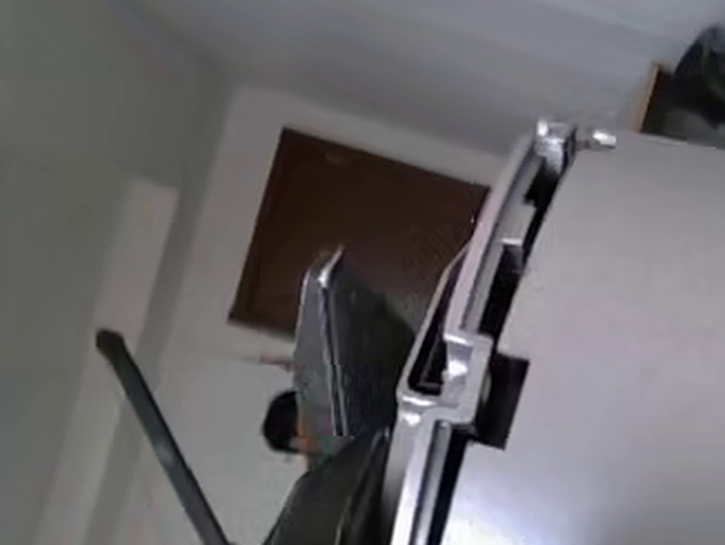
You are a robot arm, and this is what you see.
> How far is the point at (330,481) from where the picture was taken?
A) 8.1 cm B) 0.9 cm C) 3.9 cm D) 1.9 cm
A)
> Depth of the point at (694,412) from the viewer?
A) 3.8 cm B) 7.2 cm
B)
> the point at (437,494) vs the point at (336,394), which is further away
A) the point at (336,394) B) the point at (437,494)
A)
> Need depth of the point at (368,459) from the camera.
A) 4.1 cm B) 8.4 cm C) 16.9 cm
B)
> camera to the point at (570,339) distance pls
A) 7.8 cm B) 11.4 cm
A)
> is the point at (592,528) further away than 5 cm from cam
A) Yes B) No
A)
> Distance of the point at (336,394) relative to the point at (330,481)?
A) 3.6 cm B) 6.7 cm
A)
